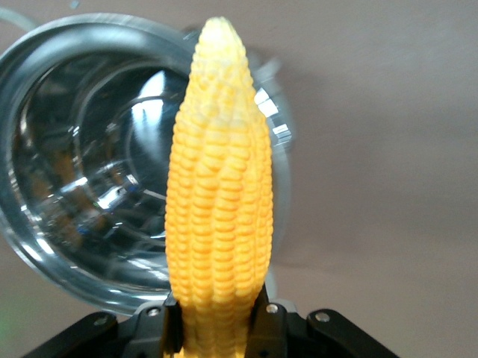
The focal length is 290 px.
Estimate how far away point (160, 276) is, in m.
0.262
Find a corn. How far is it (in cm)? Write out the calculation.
Position in the image: (219, 180)
Edges: (167, 187), (271, 187)
Size in the image = 271 − 167 = 104 px
True size ≈ 4.1 cm
Distance from the camera = focal length × true size / size in the image = 290 × 4.1 / 104 = 11.4 cm
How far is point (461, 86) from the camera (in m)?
0.270
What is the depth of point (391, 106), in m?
0.284
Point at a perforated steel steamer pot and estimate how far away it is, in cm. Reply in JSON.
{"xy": [93, 83], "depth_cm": 24.1}
